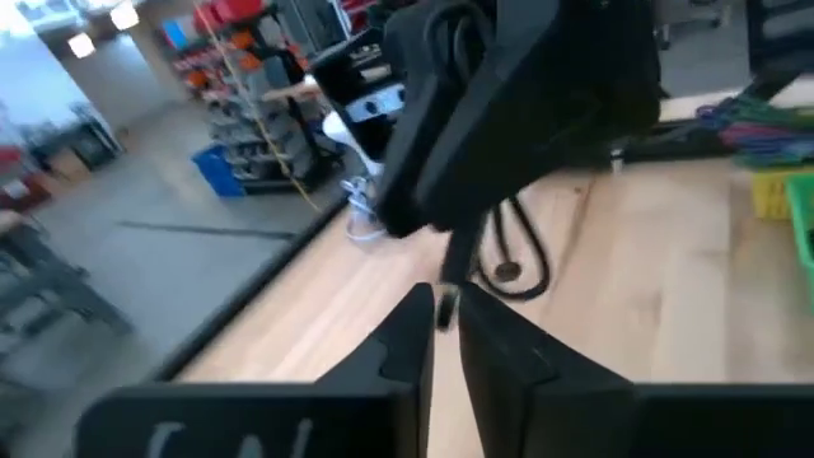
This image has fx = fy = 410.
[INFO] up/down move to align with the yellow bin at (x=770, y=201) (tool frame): 40 mm down
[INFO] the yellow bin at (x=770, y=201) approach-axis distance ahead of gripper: 247 mm
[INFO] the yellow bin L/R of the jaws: right
